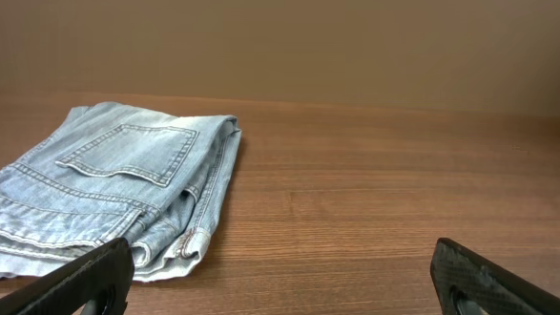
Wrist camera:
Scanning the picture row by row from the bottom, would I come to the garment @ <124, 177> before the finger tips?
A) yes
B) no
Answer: B
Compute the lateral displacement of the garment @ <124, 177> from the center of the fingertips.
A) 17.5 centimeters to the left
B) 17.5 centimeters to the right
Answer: A
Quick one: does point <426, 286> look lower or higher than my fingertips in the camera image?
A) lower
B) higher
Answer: A
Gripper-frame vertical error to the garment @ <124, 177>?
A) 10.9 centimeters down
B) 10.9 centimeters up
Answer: A
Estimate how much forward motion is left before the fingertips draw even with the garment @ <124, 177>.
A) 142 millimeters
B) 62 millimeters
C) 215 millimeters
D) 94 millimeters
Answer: C
